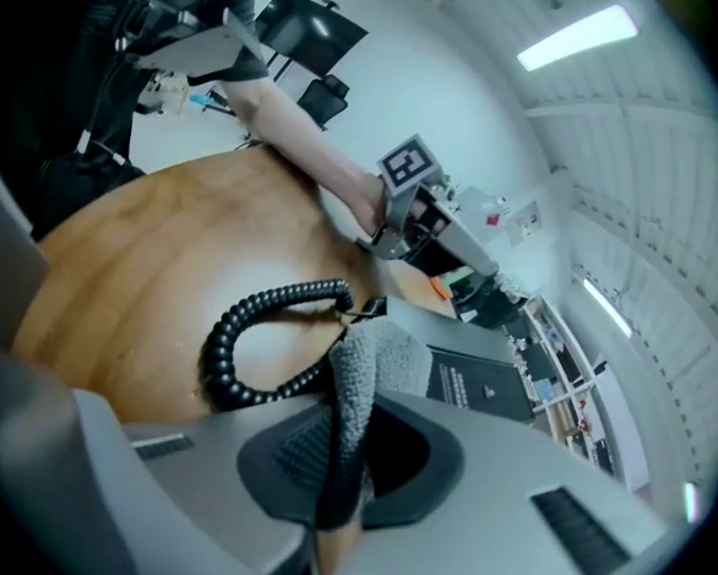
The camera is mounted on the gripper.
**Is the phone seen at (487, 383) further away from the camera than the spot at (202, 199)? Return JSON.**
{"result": true}

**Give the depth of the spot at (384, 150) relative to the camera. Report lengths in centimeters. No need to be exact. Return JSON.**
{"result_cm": 190}

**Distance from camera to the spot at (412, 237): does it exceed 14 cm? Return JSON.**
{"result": true}

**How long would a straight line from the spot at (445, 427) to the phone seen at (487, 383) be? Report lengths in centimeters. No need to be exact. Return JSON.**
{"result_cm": 13}

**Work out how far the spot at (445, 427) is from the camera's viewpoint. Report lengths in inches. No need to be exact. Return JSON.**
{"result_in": 2}

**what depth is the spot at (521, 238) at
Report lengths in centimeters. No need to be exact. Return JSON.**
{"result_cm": 215}

